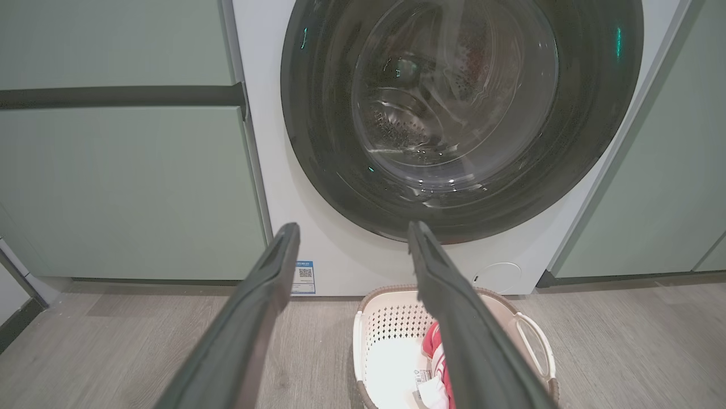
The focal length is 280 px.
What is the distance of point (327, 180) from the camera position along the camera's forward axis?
17.90 inches

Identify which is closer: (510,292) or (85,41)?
(85,41)

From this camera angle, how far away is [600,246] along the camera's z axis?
0.606m

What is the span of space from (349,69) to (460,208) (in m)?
0.292

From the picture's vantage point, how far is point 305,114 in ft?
1.303

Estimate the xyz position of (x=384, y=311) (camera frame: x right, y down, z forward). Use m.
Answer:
(0.046, 0.232, 0.562)

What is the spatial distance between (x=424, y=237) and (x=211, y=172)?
18.76 inches

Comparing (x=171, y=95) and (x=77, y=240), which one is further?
(x=77, y=240)

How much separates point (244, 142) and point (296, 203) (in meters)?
0.139

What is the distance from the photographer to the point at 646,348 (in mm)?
596

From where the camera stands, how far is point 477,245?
585 millimetres

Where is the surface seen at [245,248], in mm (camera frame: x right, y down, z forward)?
(-242, 109, 584)

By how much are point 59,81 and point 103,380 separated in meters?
0.572

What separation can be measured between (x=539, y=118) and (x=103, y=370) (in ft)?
3.148

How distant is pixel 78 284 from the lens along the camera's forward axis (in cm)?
73.7

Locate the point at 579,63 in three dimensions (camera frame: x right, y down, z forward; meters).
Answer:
(0.295, -0.178, 0.366)

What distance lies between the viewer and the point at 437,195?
0.491 meters

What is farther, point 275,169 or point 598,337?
point 598,337

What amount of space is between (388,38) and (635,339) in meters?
0.846

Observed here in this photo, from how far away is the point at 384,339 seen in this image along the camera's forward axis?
58.9 centimetres

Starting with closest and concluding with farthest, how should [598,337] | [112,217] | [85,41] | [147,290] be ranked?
[85,41] < [112,217] < [598,337] < [147,290]

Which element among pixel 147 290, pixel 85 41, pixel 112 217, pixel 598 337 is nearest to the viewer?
pixel 85 41

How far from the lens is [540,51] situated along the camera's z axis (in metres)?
0.394
